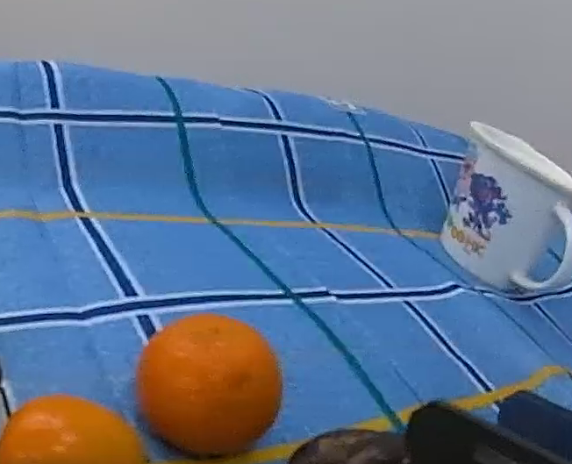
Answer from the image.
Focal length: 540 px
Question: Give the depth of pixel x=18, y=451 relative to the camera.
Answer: about 10.8 cm

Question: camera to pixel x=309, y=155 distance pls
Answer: about 38.6 cm

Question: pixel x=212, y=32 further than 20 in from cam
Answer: yes

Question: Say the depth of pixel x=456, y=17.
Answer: about 117.7 cm

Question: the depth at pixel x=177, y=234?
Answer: about 27.9 cm

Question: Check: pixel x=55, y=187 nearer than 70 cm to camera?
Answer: yes

